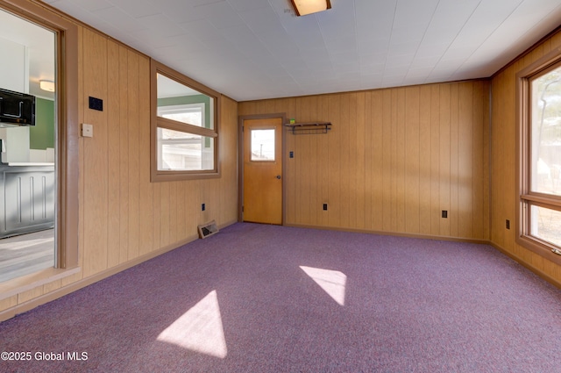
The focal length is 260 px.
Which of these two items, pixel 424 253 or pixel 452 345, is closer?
pixel 452 345

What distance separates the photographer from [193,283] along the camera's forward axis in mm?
2414

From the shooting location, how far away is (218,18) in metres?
2.25

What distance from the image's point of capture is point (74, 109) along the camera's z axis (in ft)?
7.38

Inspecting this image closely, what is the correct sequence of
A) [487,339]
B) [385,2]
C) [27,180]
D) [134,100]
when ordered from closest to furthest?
[487,339] < [385,2] < [134,100] < [27,180]

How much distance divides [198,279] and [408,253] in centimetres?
258

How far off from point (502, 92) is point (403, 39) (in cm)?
180

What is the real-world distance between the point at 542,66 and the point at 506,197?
1531 mm

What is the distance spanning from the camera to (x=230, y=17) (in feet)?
7.30

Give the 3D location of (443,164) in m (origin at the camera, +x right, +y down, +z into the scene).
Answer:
(2.47, -0.33, 3.91)

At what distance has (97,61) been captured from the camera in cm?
245

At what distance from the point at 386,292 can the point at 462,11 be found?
243 cm

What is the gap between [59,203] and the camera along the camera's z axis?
87.0 inches

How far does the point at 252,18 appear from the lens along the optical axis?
2248 mm

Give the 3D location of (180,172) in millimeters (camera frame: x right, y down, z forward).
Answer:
(-1408, -197, 3615)

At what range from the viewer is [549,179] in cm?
259

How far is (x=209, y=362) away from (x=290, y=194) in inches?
139

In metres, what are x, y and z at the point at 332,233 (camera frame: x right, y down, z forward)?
(0.88, 0.78, 4.35)

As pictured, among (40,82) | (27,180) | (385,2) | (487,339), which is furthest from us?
(40,82)

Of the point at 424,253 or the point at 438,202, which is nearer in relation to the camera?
the point at 424,253

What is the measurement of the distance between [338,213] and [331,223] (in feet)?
0.70

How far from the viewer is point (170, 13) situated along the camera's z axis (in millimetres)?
2178

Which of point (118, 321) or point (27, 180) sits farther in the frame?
point (27, 180)
